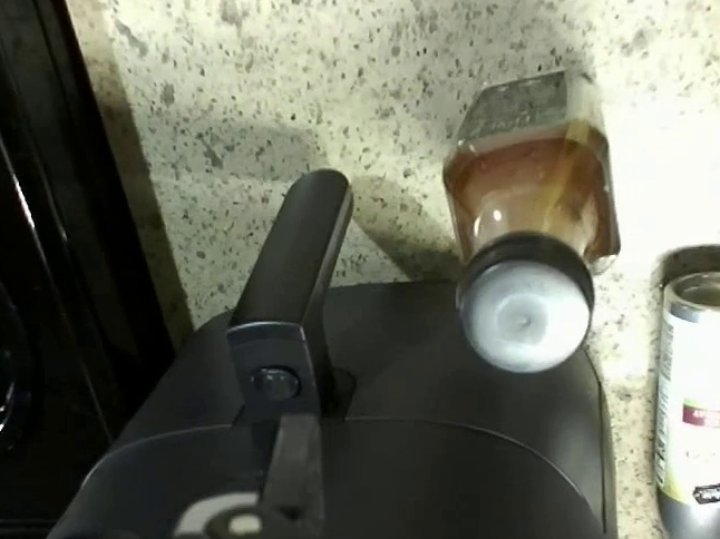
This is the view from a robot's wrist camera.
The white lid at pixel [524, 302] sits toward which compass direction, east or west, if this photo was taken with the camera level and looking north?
East
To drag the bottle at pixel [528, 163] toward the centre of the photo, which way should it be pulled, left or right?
Left
